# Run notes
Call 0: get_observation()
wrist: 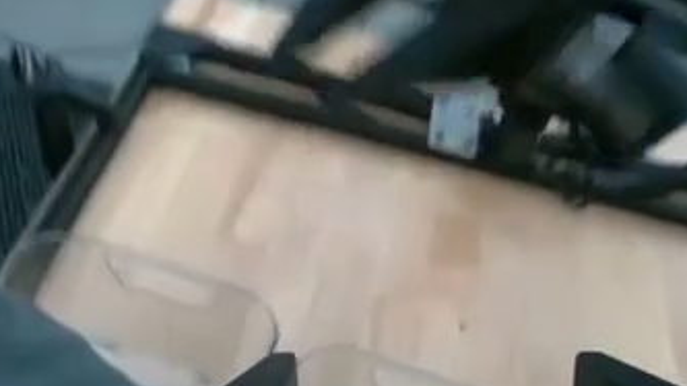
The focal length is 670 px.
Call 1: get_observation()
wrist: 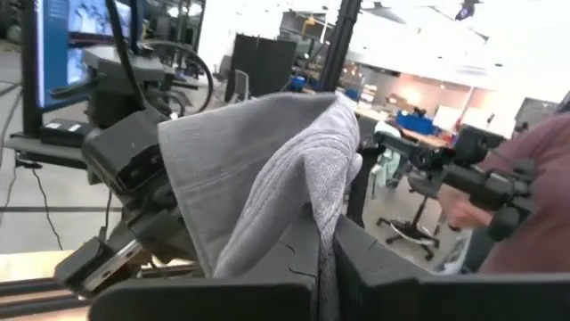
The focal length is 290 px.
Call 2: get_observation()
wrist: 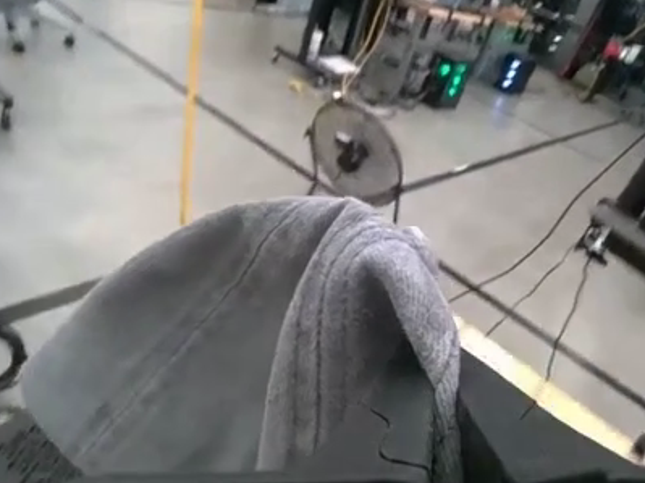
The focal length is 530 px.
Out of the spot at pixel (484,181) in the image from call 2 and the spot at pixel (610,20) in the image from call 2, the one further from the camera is the spot at pixel (610,20) in the image from call 2.
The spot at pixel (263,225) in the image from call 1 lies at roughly 11 cm from the camera.
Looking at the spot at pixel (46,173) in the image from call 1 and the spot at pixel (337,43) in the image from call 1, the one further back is the spot at pixel (46,173) in the image from call 1.
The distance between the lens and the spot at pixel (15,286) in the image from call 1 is 57 cm.
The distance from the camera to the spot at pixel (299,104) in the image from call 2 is 398 cm.
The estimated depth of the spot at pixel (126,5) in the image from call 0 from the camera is 221 cm.
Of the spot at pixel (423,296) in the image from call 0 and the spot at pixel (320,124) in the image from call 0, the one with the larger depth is the spot at pixel (320,124) in the image from call 0.
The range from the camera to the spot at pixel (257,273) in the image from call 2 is 13 cm.
